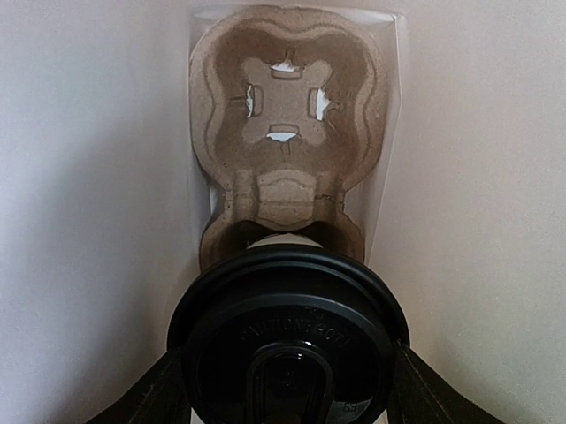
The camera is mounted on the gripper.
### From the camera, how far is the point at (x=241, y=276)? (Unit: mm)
The depth is 89 mm.

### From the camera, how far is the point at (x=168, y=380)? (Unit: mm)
The depth is 77 mm.

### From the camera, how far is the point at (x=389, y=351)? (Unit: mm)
The depth is 81 mm.

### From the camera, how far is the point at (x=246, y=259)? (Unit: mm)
The depth is 89 mm.

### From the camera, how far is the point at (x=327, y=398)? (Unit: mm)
The depth is 81 mm.

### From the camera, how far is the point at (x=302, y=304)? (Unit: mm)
The depth is 80 mm.

